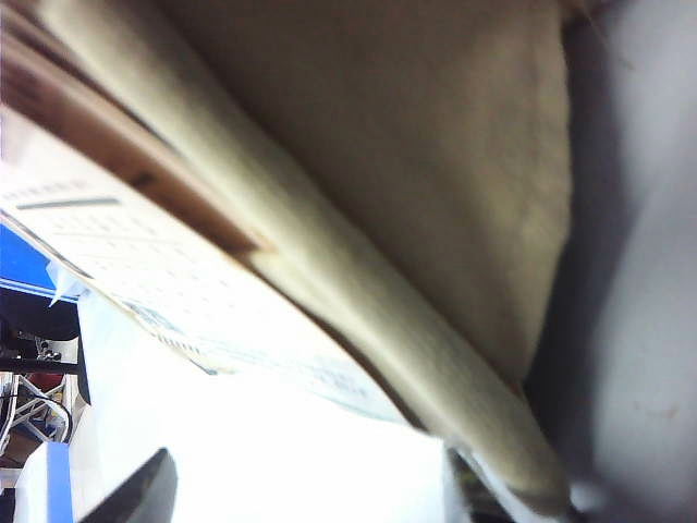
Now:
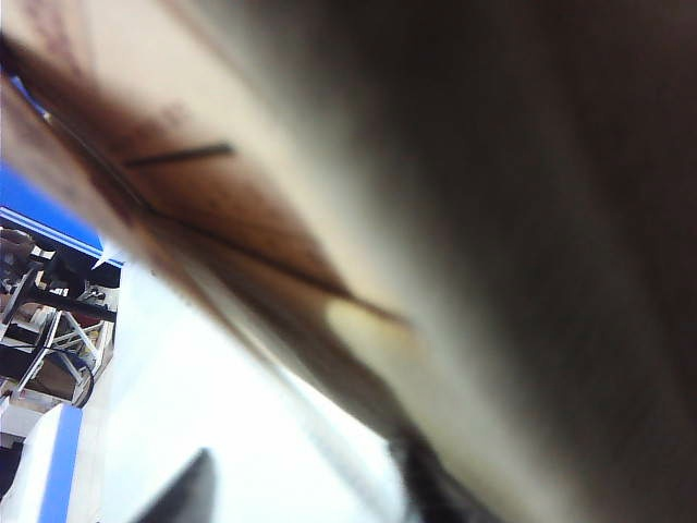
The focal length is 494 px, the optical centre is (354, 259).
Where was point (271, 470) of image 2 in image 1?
[269, 412]
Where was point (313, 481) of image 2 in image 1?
[300, 405]
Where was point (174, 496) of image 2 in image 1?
on the gripper
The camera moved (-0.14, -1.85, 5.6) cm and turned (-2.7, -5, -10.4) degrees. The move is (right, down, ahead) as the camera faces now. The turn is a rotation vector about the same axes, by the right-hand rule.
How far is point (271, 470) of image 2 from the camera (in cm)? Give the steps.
Match in image 1: (269, 412)
Lens distortion: small
With the camera's turn undone = (269, 412) rotated by (2.7, 5, 10.4) degrees = (290, 372)
Disparity in y = 372 − 470 = -98 px
Pixels from centre = 372 − 259 = 113 px
Depth = (focal length × move down − pixels from centre × move ahead) / disparity = (494 × (-1.85) − 113 × 5.6) / (-98) = (-913.9 − 632.8) / (-98) = -1546.7 / (-98) = 15.8 cm
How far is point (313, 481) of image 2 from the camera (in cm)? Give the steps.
Match in image 1: (300, 405)
Lens distortion: small
With the camera's turn undone = (300, 405) rotated by (2.7, 5, 10.4) degrees = (321, 371)
Disparity in y = 371 − 481 = -110 px
Pixels from centre = 371 − 259 = 112 px
Depth = (focal length × move down − pixels from centre × move ahead) / disparity = (494 × (-1.85) − 112 × 5.6) / (-110) = (-913.9 − 627.2) / (-110) = -1541.1 / (-110) = 14.0 cm
